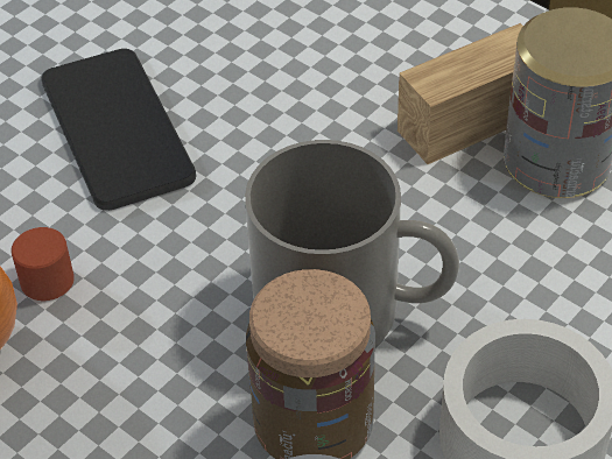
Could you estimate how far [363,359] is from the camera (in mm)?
728

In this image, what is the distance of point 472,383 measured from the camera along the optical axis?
2.624ft

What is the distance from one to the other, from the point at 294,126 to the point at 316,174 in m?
0.143

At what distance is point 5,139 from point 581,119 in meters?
0.398

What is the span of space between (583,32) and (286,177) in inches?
8.40

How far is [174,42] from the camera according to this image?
3.386 feet

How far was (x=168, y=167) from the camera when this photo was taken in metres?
0.935

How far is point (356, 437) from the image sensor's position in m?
0.770

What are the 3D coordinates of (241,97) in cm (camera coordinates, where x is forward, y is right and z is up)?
(99.1, -4.6, 9.5)

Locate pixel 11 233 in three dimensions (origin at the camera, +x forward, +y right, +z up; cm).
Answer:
(90.9, -19.3, -0.3)

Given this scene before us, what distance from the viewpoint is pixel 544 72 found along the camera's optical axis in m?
0.842

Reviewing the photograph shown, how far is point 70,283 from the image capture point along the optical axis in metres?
0.874

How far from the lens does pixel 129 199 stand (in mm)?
919

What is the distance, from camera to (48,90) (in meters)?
0.988

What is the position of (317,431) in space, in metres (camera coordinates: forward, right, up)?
(0.748, 0.006, -0.110)
